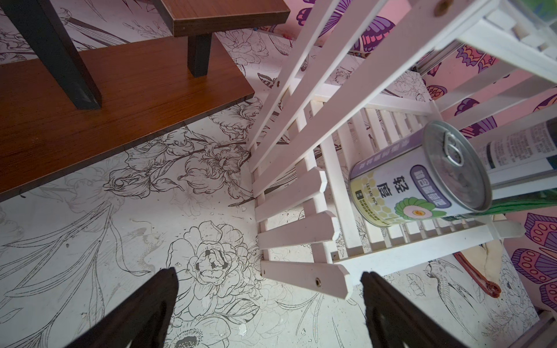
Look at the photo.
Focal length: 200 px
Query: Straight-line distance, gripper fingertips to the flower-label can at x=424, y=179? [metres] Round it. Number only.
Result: 0.14
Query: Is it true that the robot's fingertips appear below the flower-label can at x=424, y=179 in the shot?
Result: yes
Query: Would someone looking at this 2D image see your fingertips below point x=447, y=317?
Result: no
